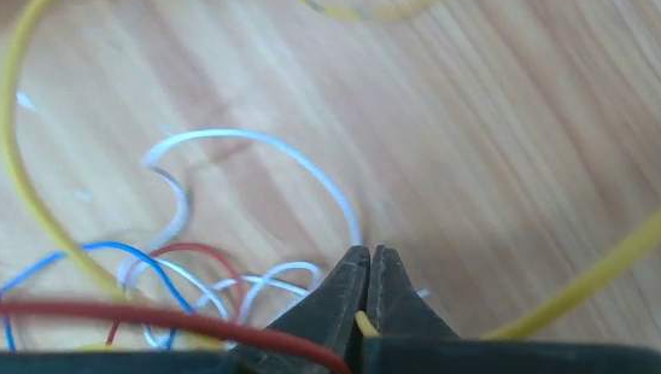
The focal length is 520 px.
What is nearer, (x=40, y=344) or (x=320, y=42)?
(x=320, y=42)

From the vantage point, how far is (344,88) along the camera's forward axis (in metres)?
0.153

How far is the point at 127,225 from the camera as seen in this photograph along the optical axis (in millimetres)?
183

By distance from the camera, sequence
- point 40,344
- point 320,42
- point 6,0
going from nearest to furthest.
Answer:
1. point 320,42
2. point 6,0
3. point 40,344

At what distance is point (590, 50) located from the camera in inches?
5.17

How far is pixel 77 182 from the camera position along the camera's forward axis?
18.6cm

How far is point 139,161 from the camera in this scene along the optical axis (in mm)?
177

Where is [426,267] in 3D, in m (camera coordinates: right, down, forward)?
(0.029, 0.024, 0.154)

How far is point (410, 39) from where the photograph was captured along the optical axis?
0.476 feet

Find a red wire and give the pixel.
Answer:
(62,308)

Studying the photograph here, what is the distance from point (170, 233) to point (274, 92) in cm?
6.0

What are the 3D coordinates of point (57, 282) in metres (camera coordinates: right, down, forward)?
(-0.097, 0.035, 0.195)

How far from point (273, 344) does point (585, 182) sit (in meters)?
0.101

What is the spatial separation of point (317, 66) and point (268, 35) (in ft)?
0.058

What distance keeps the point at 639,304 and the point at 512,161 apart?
0.180 feet

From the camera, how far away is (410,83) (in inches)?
5.79

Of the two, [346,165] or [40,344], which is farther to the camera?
[40,344]

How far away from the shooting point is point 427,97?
14.6cm
